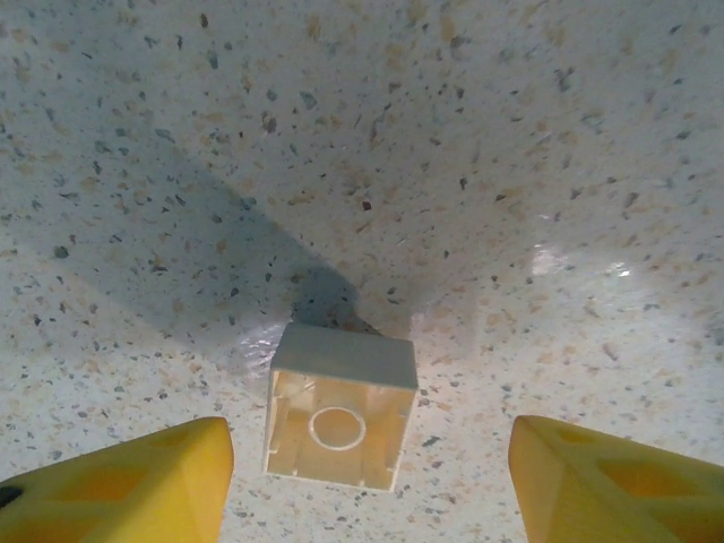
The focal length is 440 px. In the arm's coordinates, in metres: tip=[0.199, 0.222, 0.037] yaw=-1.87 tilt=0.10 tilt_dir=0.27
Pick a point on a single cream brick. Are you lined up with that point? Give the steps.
Single cream brick: pixel (339, 421)
Spot straight below the gripper: (371, 425)
Error right in the picture ~ -0.007 m
Error up in the picture ~ 0.000 m
Picture right, in the arm's axes = (cos(yaw), sin(yaw)) = (cos(-1.87), sin(-1.87)) = (-0.295, -0.956)
Picture up, in the arm's axes = (-sin(yaw), cos(yaw)) = (0.956, -0.295)
Move = error right * picture right + error up * picture up = -0.007 * (-0.295, -0.956) + 0.000 * (0.956, -0.295) = (0.002, 0.007) m
New position = tip + move = (0.199, 0.222) + (0.002, 0.007) = (0.201, 0.229) m
Distance to move = sqrt(0.002**2 + 0.007**2) = 0.007 m
Lined up (within 0.02 m)? 0.007 < 0.02, so yes
